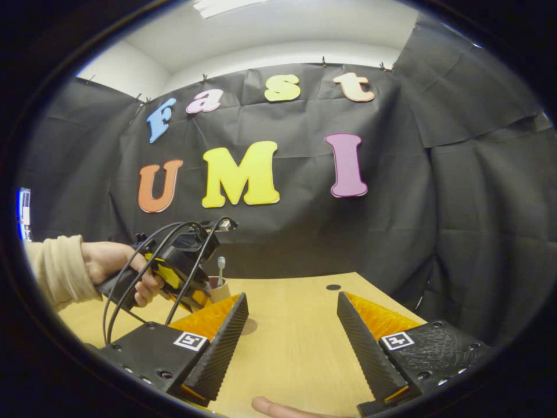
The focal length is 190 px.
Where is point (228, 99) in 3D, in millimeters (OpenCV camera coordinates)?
(-305, -719, 875)

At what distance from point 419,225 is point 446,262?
9.51 inches

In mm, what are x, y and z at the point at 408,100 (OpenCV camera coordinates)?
(691, -699, 654)

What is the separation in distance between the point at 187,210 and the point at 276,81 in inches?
37.28

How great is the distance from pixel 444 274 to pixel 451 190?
42.5cm

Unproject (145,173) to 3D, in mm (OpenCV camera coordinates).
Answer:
(-788, -237, 863)

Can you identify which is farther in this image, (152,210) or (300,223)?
(152,210)

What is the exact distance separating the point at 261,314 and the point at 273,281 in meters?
0.264

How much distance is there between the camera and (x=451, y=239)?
0.499 metres

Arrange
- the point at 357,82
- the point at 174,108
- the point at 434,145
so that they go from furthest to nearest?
1. the point at 174,108
2. the point at 357,82
3. the point at 434,145

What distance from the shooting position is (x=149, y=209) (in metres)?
0.813

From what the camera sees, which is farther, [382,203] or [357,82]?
[357,82]

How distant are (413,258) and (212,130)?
118.7 cm

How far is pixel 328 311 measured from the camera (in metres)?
0.417

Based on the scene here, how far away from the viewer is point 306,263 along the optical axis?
716mm

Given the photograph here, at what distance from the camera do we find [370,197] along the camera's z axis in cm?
67.0

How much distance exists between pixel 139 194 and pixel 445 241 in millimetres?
1555

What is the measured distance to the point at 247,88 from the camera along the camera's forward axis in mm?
861

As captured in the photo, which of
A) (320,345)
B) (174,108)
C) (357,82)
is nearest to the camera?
(320,345)

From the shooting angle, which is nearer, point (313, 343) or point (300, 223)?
point (313, 343)

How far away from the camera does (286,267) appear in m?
0.724

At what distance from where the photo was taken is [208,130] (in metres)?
0.849

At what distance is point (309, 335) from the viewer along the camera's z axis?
0.315 metres
